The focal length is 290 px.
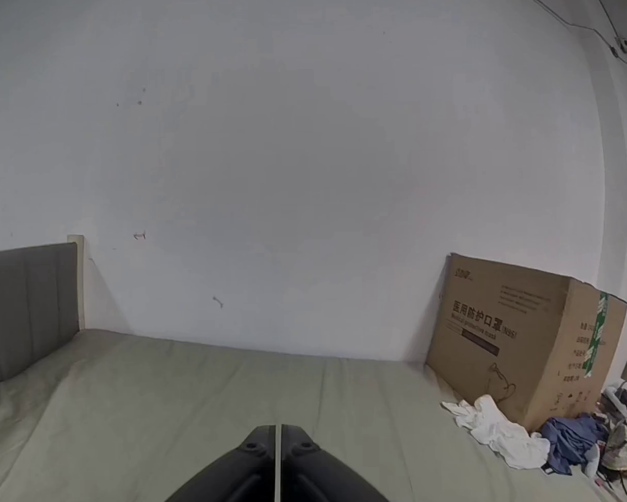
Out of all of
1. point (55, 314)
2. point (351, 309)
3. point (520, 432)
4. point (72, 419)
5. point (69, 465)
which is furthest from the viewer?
point (351, 309)

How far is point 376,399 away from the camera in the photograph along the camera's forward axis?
31.53 inches

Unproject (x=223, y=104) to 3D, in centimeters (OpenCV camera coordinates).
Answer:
(-32.6, -57.8, 101.6)

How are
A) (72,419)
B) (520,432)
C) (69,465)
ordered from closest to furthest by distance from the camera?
1. (69,465)
2. (72,419)
3. (520,432)

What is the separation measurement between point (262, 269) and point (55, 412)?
0.82 m

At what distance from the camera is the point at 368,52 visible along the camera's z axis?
3.594ft

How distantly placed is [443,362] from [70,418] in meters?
1.28

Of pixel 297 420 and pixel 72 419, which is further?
pixel 297 420

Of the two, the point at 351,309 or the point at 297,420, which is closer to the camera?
the point at 297,420

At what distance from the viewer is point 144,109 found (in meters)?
0.96

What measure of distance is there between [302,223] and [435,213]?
56.5cm

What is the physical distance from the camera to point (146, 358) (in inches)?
31.49

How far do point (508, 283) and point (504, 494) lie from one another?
637 millimetres

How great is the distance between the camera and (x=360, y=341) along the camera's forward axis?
1156mm

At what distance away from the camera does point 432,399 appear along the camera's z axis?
841 mm

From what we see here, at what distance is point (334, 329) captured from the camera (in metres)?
1.13

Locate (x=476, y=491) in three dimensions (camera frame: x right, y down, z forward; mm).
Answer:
(373, 482, 414)

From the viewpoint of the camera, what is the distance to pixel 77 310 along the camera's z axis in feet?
2.90

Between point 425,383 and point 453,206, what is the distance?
2.425 feet

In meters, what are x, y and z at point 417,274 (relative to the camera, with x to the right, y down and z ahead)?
(0.435, 0.087, 1.184)

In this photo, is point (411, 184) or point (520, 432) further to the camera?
point (411, 184)

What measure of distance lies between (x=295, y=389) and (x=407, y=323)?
0.61 metres

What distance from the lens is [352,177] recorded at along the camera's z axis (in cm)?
111.2
